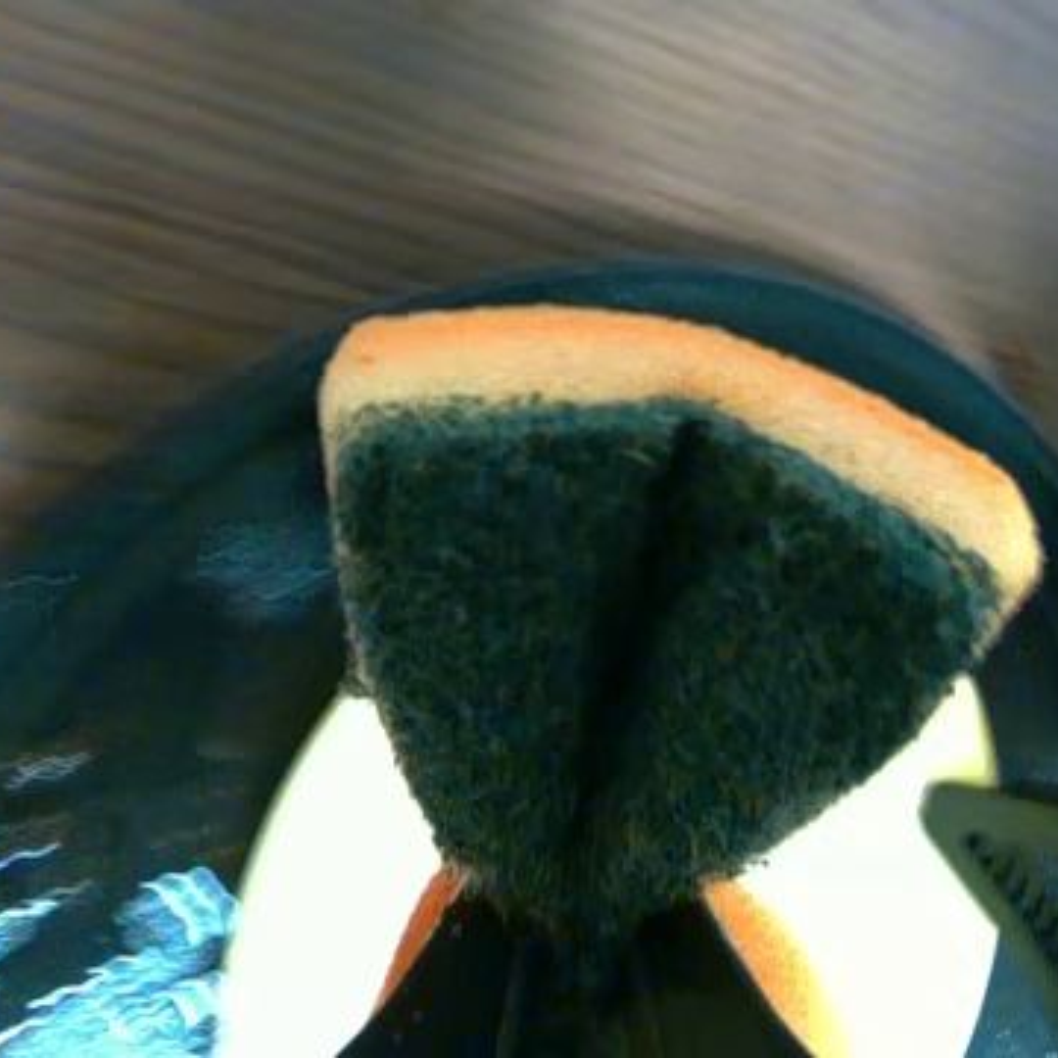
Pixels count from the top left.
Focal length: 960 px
For the sponge at (686, 562), the width is 0.05 m.
The sponge at (686, 562) has a depth from the camera of 0.07 m.
